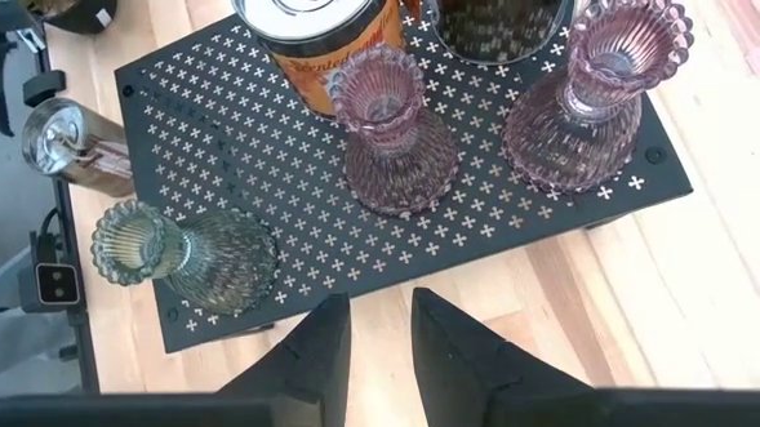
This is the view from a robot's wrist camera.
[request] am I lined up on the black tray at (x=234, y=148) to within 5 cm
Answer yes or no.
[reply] No.
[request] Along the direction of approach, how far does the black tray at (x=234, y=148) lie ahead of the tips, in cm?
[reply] 19
